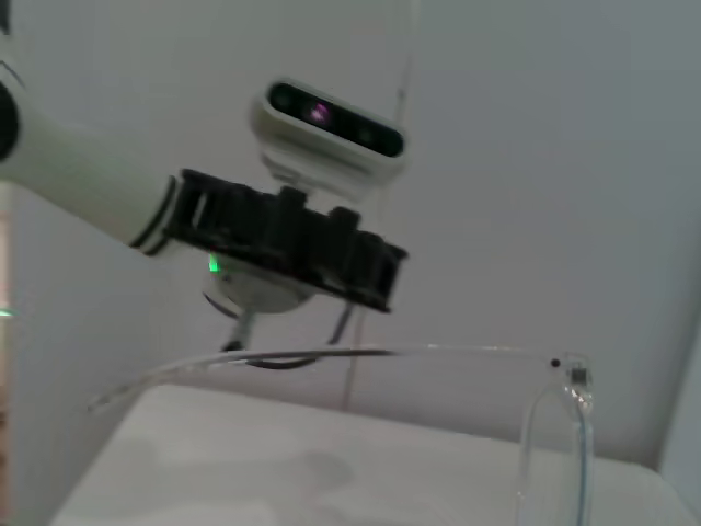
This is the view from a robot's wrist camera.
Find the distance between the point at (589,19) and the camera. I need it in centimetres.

70 cm

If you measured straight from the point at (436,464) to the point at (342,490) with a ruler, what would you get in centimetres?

13 cm

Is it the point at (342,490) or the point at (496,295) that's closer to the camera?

the point at (342,490)

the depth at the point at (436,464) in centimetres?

71 cm

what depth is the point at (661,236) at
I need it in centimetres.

77 cm

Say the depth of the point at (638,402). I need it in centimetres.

83 cm

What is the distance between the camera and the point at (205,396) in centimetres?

76 cm

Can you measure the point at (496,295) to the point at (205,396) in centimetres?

36 cm

